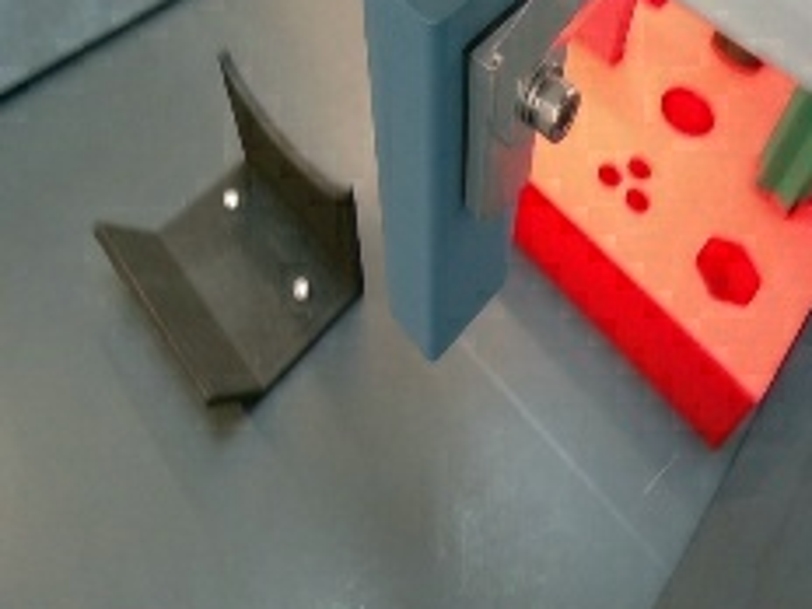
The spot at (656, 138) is 5.1 centimeters above the table.
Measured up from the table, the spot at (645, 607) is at 0.0 centimeters.
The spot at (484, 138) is 20.2 centimeters above the table.
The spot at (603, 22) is 7.0 centimeters above the table.
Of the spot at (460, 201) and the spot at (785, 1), the spot at (460, 201) is lower.
